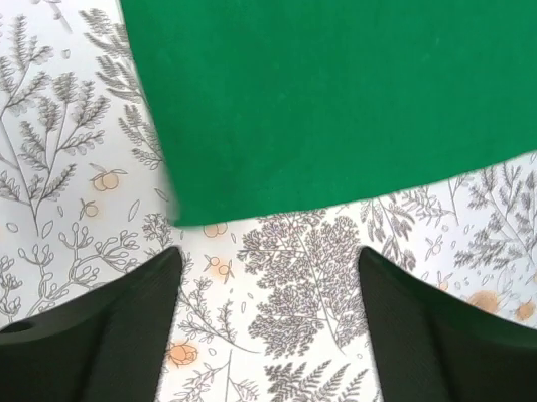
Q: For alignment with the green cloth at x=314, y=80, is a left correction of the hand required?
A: No.
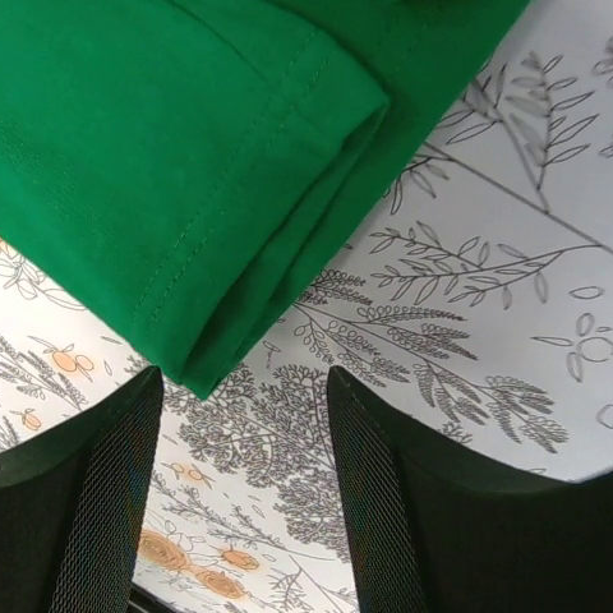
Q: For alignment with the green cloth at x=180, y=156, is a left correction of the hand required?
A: Yes.
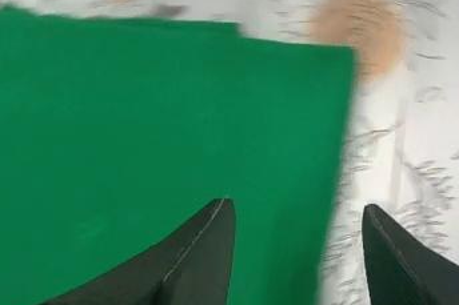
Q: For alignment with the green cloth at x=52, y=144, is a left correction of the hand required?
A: Yes.
